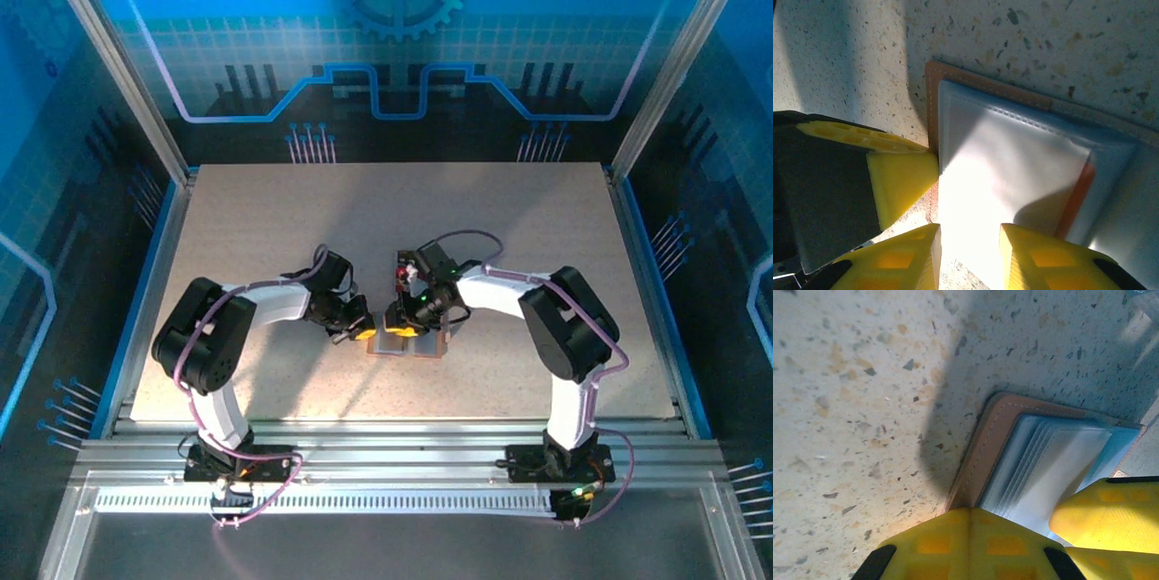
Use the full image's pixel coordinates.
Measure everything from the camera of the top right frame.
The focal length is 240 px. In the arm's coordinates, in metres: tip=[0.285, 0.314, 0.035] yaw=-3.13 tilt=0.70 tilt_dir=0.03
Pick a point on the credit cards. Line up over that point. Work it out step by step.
Credit cards: at (1077, 199)
Where the gripper would land: (987, 219)
Error right in the picture: about 0.032 m
Error up in the picture: about 0.029 m
Picture right, in the arm's axes = (cos(yaw), sin(yaw)) = (cos(-3.13), sin(-3.13)) = (-1.000, -0.012)
Picture up, in the arm's axes = (-sin(yaw), cos(yaw)) = (0.012, -1.000)
Move = error right * picture right + error up * picture up = 0.032 * (-1.000, -0.012) + 0.029 * (0.012, -1.000) = (-0.032, -0.029) m
Goal = tip + move = (0.285, 0.314) + (-0.032, -0.029) = (0.253, 0.285) m
Distance to move = sqrt((-0.032)^2 + (-0.029)^2) = 0.043 m
Lined up before moving (within 0.02 m)? 0.043 >= 0.02, so no
